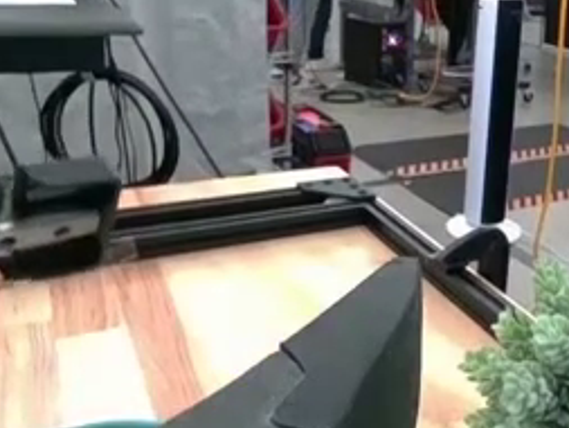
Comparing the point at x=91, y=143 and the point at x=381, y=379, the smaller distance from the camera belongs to the point at x=381, y=379.
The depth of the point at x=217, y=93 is 2.4 metres.
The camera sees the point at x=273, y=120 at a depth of 2.7 metres.
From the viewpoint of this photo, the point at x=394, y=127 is 4.3 metres away.
